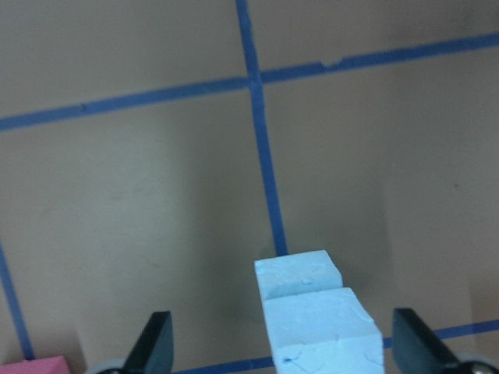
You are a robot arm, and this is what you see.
end effector lateral offset to the block at column 309, row 272 = right by 1.2 inches
forward fingertip travel left to the block at column 309, row 272 = 4.5 inches
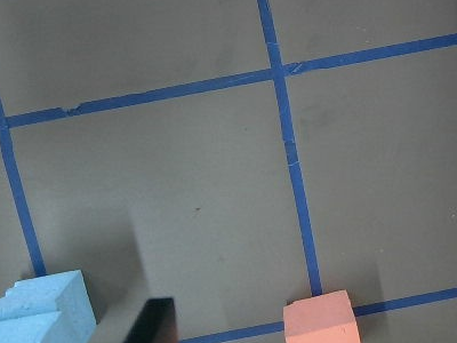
forward fingertip travel left to the block at column 321, row 332 = 10.6 inches
